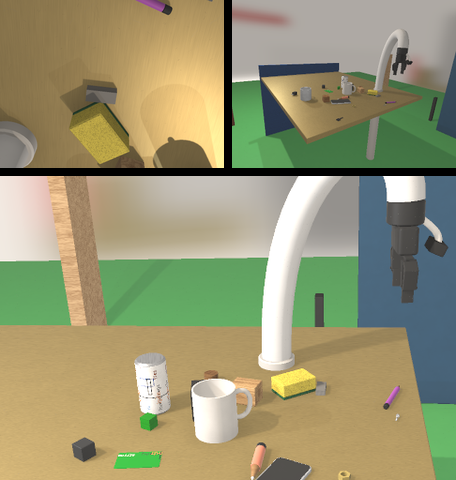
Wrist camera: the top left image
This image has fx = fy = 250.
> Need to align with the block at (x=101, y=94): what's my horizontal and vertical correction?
left 0.030 m, down 0.160 m
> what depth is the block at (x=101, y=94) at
about 0.368 m
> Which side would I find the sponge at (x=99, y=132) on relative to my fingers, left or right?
left
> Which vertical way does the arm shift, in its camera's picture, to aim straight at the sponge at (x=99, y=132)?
down
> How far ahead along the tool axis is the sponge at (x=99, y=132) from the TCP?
about 0.198 m
